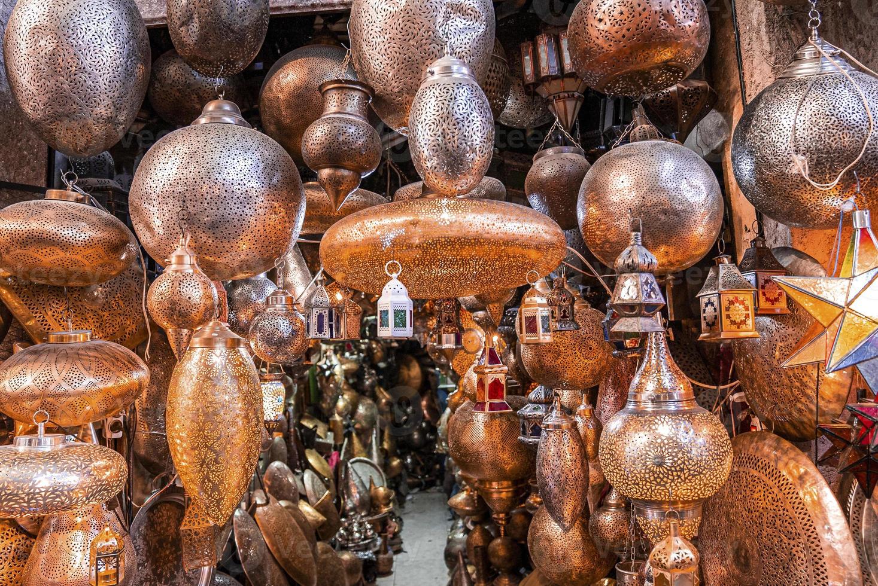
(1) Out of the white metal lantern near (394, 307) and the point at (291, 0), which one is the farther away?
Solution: The point at (291, 0).
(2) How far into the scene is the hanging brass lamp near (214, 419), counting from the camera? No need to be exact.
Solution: 1.7 m.
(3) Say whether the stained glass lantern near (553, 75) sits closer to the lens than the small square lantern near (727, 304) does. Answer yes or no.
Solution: No.
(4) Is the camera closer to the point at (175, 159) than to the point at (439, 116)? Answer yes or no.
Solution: No.
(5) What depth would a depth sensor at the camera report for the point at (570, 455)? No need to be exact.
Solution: 2.1 m.
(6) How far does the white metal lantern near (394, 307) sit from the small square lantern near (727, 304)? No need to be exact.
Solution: 0.7 m.
